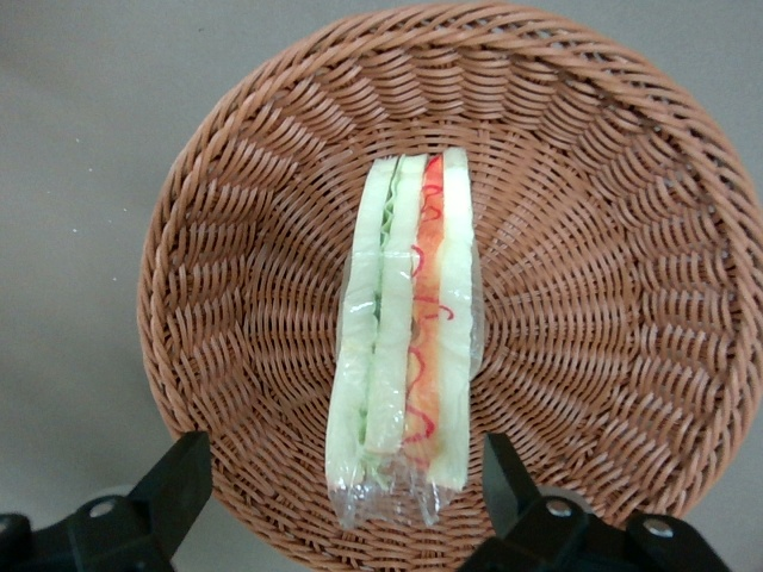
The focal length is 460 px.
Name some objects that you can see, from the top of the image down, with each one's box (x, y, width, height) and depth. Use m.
- brown wicker basket: [138, 4, 625, 566], 0.239 m
- wrapped sandwich: [325, 149, 158, 379], 0.163 m

